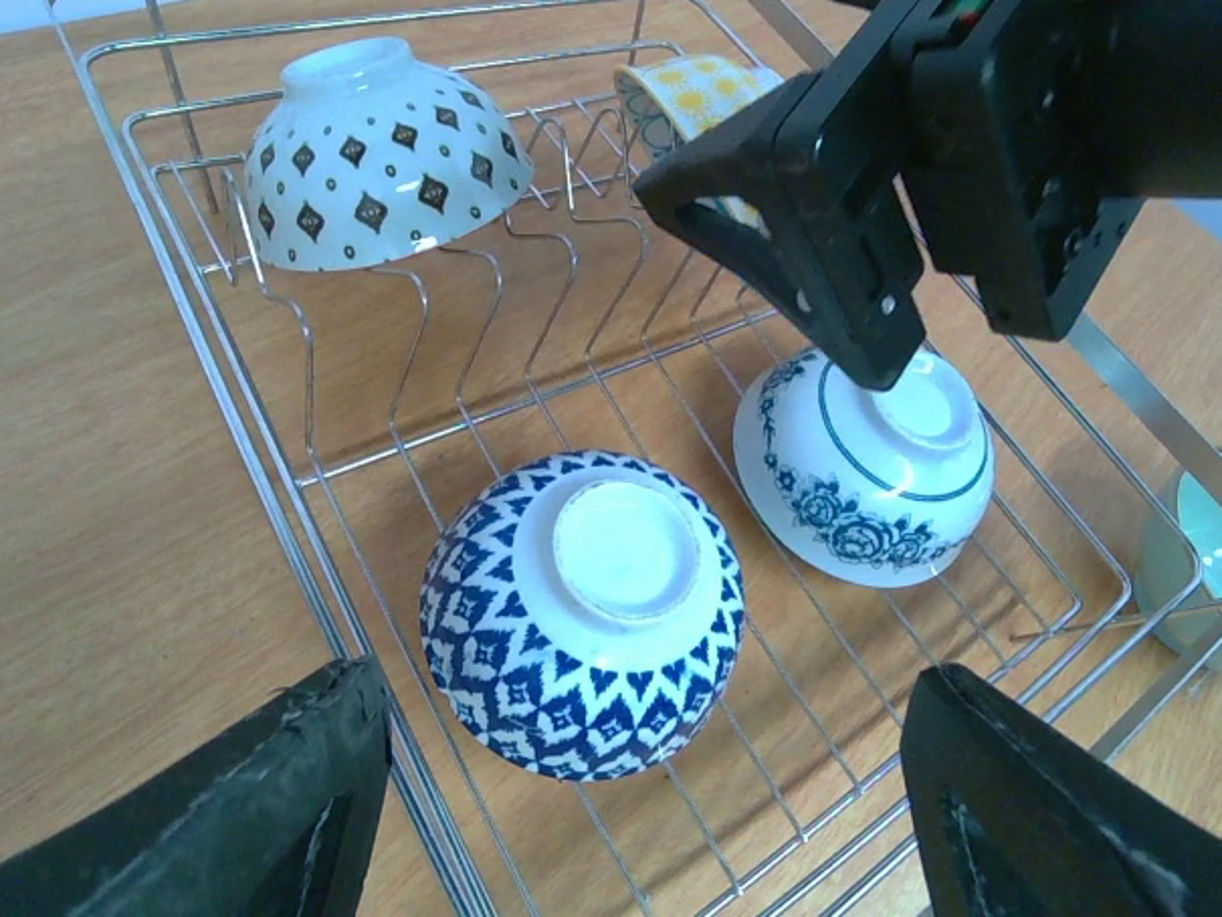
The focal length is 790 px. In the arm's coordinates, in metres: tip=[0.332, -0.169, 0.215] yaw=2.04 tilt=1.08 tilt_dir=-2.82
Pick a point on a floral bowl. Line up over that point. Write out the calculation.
Floral bowl: pixel (869, 481)
Spot straight below the gripper: (481, 872)
Offset right in the image ≈ 0.125 m
Offset up in the image ≈ 0.130 m
Image right, in the arm's axes = (cos(yaw), sin(yaw)) = (cos(2.04), sin(2.04)) = (-0.452, 0.892)
Image up, in the arm's axes = (-sin(yaw), cos(yaw)) = (-0.892, -0.452)
Move = offset right × image right + offset up × image up = 0.125 × (-0.452, 0.892) + 0.130 × (-0.892, -0.452) = (-0.172, 0.053) m
Goal = tip + move = (0.332, -0.169) + (-0.172, 0.053) = (0.160, -0.116) m
Distance to move = √((-0.172)² + 0.053²) = 0.180 m
Lined up before moving (within 0.02 m)? 0.180 ≥ 0.02, so no
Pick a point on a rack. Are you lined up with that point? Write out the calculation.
Rack: pixel (384, 390)
Spot straight below the gripper: (481, 872)
Offset right in the image ≈ -0.065 m
Offset up in the image ≈ 0.182 m
Image right, in the arm's axes = (cos(yaw), sin(yaw)) = (cos(2.04), sin(2.04)) = (-0.452, 0.892)
Image up, in the arm's axes = (-sin(yaw), cos(yaw)) = (-0.892, -0.452)
Move = offset right × image right + offset up × image up = -0.065 × (-0.452, 0.892) + 0.182 × (-0.892, -0.452) = (-0.133, -0.140) m
Goal = tip + move = (0.332, -0.169) + (-0.133, -0.140) = (0.199, -0.309) m
Distance to move = √((-0.133)² + (-0.140)²) = 0.193 m
Lined up (within 0.02 m)? 0.193 ≥ 0.02, so no
